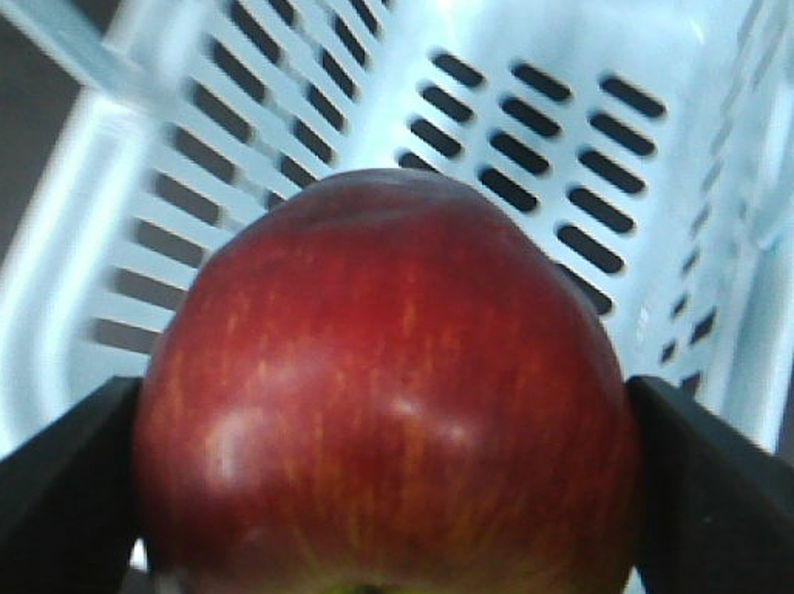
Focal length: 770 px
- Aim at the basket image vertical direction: Up.
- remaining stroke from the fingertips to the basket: 24.5 cm.
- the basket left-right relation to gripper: Right.
